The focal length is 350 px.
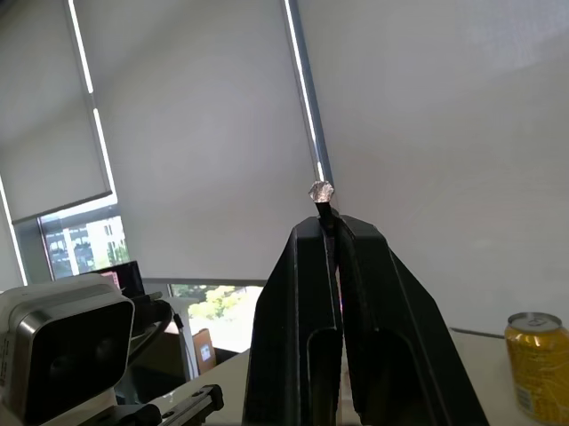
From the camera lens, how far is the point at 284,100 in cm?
84.0

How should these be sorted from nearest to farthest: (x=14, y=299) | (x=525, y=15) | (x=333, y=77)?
(x=14, y=299) < (x=525, y=15) < (x=333, y=77)

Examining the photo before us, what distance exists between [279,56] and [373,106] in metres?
0.275

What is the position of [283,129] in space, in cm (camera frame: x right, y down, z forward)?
(0.7, -20.5, 85.5)

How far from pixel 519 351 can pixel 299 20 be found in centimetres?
75.5

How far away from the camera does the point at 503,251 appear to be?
600 mm

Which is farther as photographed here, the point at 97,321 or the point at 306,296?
the point at 97,321

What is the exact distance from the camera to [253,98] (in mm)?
887

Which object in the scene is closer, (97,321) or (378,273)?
(378,273)

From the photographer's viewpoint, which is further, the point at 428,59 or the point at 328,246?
the point at 428,59

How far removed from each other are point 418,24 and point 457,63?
0.344ft

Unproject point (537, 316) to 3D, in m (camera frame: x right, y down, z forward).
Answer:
(0.315, 0.127, 0.424)

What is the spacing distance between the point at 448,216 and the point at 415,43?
1.061ft

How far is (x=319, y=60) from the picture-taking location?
77.8 cm

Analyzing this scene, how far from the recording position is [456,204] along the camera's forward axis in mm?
633

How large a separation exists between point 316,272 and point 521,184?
630 millimetres

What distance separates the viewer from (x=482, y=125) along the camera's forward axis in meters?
0.587

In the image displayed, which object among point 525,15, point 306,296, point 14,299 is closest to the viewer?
point 306,296

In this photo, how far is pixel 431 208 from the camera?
666 mm

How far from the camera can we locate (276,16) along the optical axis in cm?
82.3

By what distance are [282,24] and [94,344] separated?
84.6cm

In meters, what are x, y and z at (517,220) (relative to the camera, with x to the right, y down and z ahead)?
(0.395, 0.012, 0.576)

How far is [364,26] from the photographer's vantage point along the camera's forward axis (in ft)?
2.279
